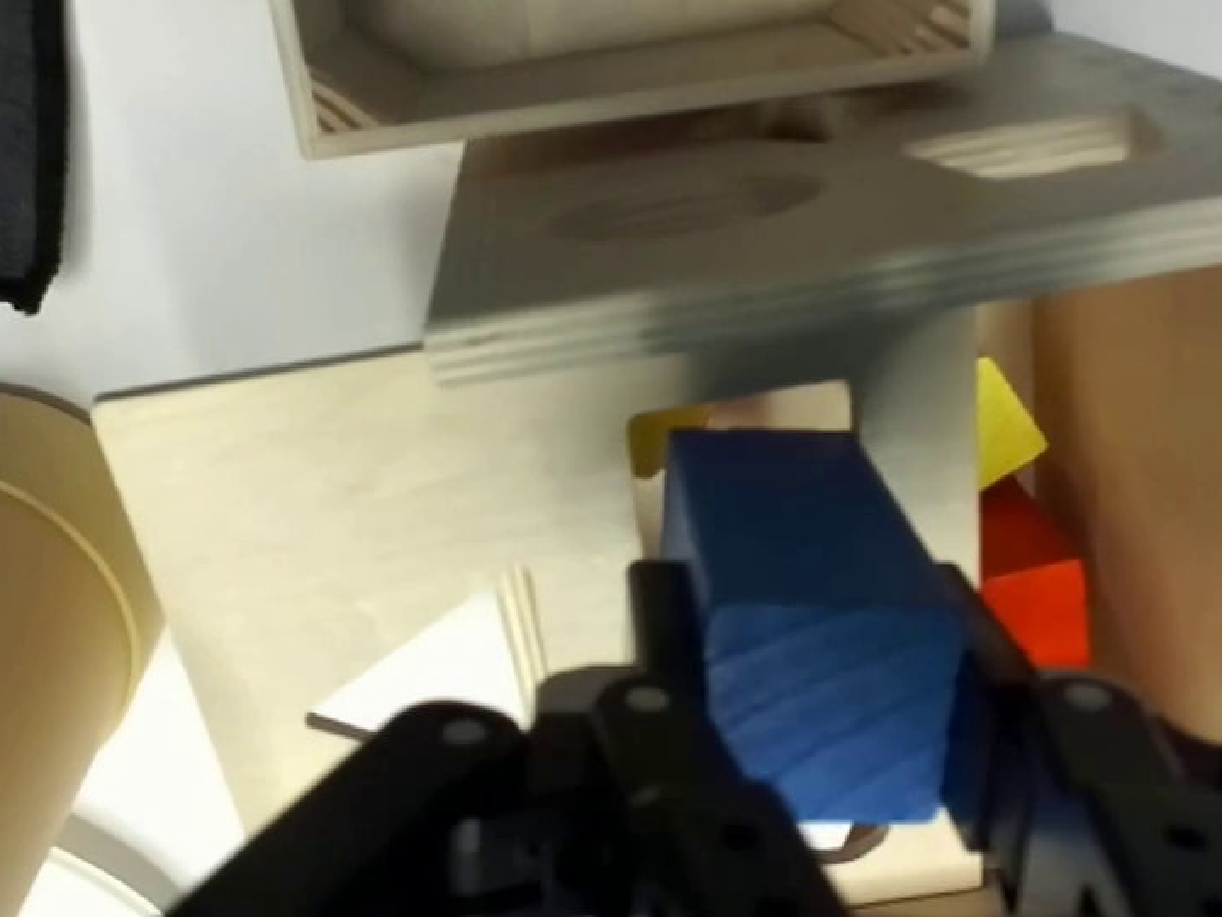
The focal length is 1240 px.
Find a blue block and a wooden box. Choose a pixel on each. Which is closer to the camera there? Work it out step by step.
Blue block: pixel (834, 629), depth ≈ 14.1 cm
Wooden box: pixel (487, 9), depth ≈ 28.4 cm
Compare the depths: 14.1 < 28.4
Answer: blue block
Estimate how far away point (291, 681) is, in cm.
20.7
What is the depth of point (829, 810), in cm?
14.5
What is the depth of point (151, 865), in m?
0.403
